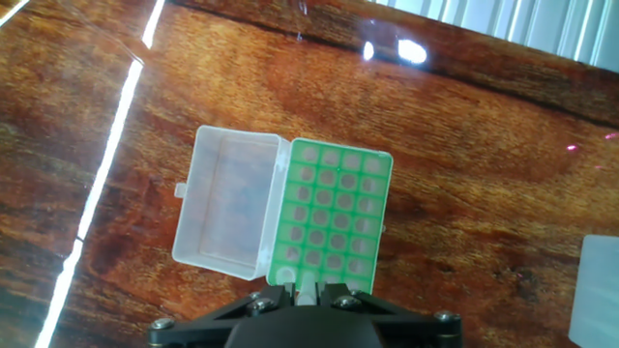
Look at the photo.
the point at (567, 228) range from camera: 0.49 metres
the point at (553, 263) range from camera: 0.49 metres
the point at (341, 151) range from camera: 0.36 metres
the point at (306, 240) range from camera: 0.36 metres
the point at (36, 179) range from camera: 0.49 metres
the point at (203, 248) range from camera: 0.42 metres
